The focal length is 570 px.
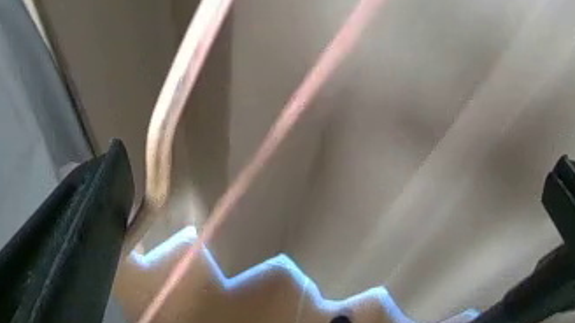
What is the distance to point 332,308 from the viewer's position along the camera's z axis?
1.045 meters

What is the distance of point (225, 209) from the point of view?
81.2 cm

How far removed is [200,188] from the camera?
0.764 m

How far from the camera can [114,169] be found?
5.31 inches

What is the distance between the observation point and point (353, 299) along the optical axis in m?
1.056
